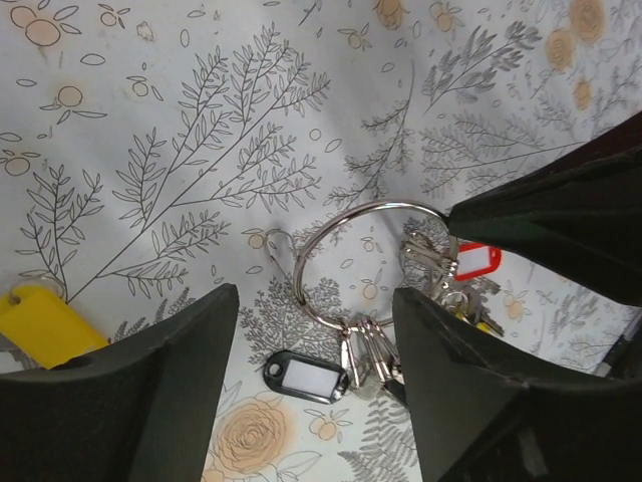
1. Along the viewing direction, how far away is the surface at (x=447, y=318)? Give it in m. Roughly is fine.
around 0.11 m
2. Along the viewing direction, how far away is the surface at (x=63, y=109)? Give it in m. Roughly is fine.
around 0.15 m
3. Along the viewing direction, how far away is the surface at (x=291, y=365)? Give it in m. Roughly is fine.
around 0.20 m
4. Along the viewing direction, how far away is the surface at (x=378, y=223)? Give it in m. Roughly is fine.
around 0.22 m
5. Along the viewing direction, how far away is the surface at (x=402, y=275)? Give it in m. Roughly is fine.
around 0.23 m
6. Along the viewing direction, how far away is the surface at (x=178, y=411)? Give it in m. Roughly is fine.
around 0.09 m
